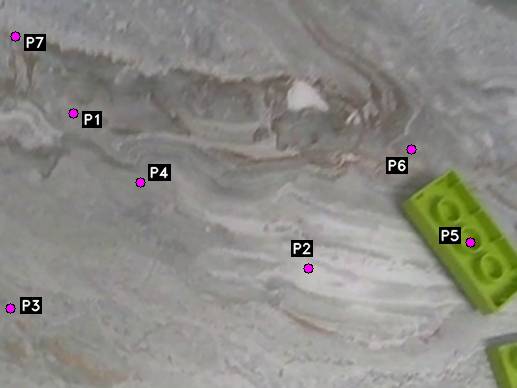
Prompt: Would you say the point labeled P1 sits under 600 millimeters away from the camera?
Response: yes

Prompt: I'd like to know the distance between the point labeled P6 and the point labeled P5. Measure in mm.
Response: 54

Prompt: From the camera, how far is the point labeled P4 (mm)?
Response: 286

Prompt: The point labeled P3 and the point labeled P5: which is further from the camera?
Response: point labeled P5

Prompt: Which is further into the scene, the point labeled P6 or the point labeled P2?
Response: point labeled P6

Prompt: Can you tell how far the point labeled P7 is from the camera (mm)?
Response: 290

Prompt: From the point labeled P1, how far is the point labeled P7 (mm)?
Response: 46

